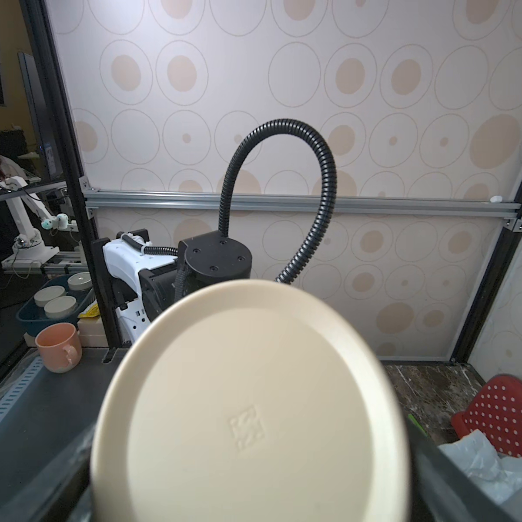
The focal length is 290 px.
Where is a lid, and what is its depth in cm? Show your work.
Position in the image: (252, 425)
Edge pixels: (104, 400), (396, 400)
Size in the image = 396 − 104 = 292 px
Actual size ≈ 7.4 cm
Distance = focal length × actual size / size in the image = 290 × 7.4 / 292 = 7.3 cm
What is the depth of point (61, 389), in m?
0.727
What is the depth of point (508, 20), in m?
0.546
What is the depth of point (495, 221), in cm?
71.7
